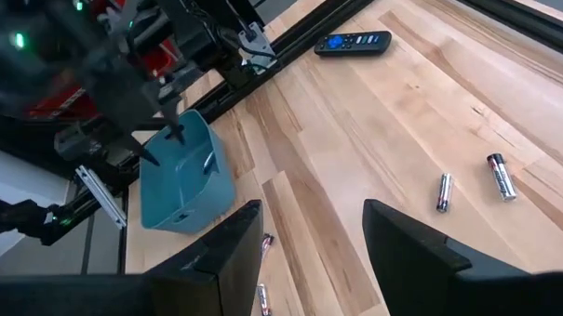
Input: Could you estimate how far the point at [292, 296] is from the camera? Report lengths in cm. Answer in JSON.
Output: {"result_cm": 37.1}
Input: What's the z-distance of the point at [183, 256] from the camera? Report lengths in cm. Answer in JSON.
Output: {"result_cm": 6.5}
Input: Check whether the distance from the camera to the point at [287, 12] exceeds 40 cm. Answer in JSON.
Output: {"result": true}
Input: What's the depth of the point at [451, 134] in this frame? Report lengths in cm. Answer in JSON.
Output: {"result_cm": 36.4}
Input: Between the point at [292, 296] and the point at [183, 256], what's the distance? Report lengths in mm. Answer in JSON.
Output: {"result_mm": 342}
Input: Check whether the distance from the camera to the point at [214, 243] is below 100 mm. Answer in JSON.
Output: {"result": true}
